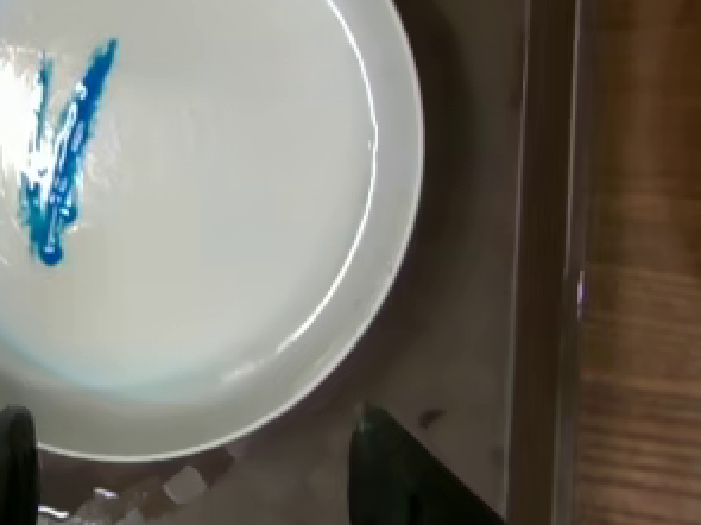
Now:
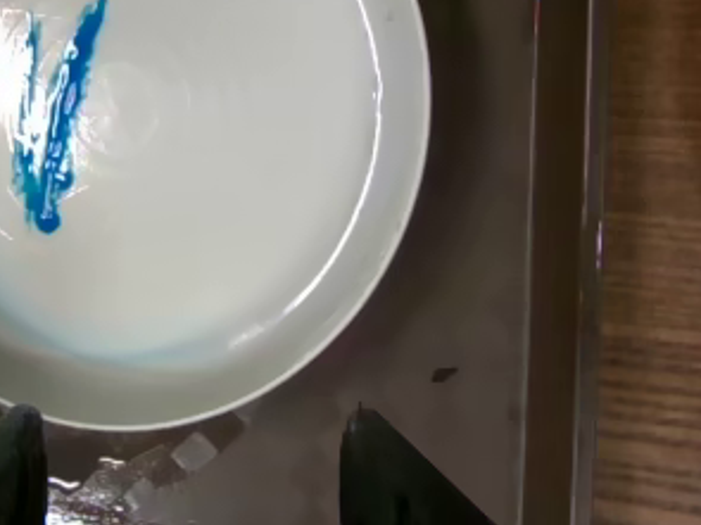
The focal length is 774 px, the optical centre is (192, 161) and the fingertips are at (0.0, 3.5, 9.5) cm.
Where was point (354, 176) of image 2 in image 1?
[349, 221]
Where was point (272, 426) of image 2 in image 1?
[261, 464]
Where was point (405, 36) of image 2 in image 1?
[401, 90]
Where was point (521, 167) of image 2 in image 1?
[508, 219]
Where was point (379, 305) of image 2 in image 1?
[370, 345]
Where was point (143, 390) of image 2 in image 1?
[136, 422]
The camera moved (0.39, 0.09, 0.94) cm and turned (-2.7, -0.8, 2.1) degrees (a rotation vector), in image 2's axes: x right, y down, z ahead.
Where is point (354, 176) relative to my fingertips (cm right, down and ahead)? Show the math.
Same point in image 1: (349, 221)
Lens distortion: small
With the camera's turn undone = (349, 221) rotated by (2.7, 0.8, -2.1) degrees = (361, 179)
Shift in x = 361 - 354 = 7 px, too small to triangulate
Estimated depth: about 21.6 cm
Right of the camera = (x - centre x) * depth / focal length = (354 - 192) * 21.6 / 774 = 4.5 cm
Down from the camera = (y - centre y) * depth / focal length = (176 - 161) * 21.6 / 774 = 0.4 cm
From the fingertips = (right, down, depth) - fingertips = (4.5, 0.4, 21.6) - (0.0, 3.5, 9.5) = (4.5, -3.1, 12.1) cm
Would closing now pinch that exact spot? no
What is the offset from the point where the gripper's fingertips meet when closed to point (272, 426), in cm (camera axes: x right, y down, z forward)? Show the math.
Same point in image 1: (261, 464)
Lens distortion: small
With the camera's turn undone = (261, 464) rotated by (2.7, 0.8, -2.1) degrees = (281, 420)
Shift in x = 281 - 272 = 9 px, too small to triangulate
Estimated depth: about 22.5 cm
Right of the camera = (x - centre x) * depth / focal length = (272 - 192) * 22.5 / 774 = 2.3 cm
Down from the camera = (y - centre y) * depth / focal length = (426 - 161) * 22.5 / 774 = 7.7 cm
From the fingertips = (right, down, depth) - fingertips = (2.3, 7.7, 22.5) - (0.0, 3.5, 9.5) = (2.3, 4.2, 13.0) cm
Would closing now pinch that exact spot? no
